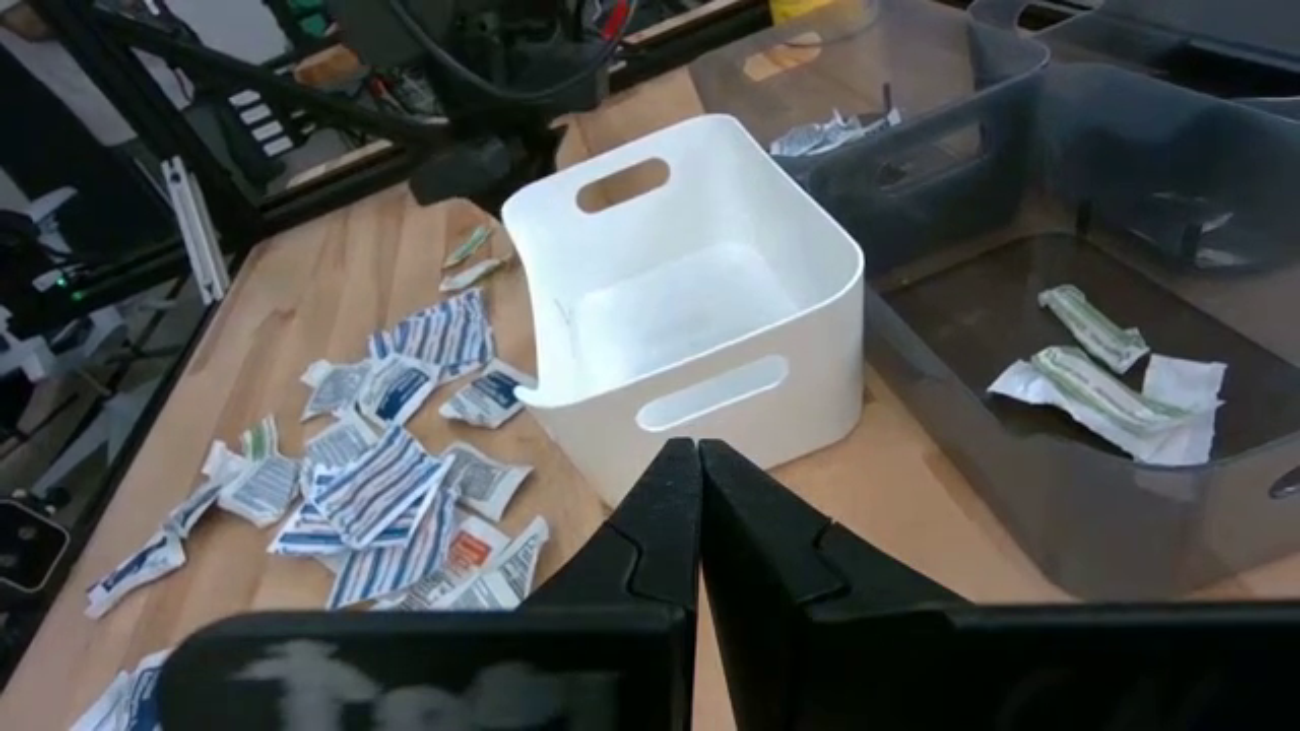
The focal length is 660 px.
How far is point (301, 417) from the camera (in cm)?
42.7
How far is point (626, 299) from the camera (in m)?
0.40
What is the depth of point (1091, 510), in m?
0.17
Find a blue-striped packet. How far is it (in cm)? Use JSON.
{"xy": [386, 484], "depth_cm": 33.7}
